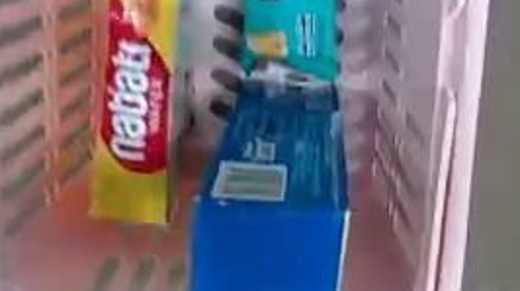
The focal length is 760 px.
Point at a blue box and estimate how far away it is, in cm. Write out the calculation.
Position in the image: (272, 209)
Edge pixels: (193, 216), (347, 228)
Size in pixels = sqrt((347 - 193)^2 + (228 - 216)^2) = 154 px
Actual size ≈ 5.3 cm
Distance from the camera = focal length * actual size / size in pixels = 760 * 5.3 / 154 = 26.2 cm
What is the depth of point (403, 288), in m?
0.315
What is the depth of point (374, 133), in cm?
42.3
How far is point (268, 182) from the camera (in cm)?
27.9
